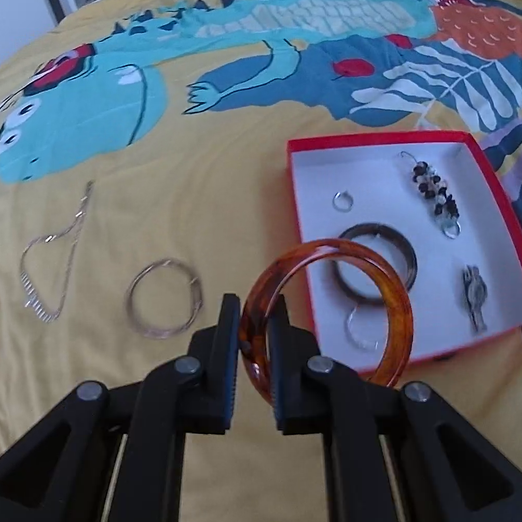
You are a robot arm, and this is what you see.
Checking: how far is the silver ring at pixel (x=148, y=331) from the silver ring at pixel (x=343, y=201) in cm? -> approx. 20.8 cm
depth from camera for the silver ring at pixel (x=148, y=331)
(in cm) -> approx. 24.4 cm
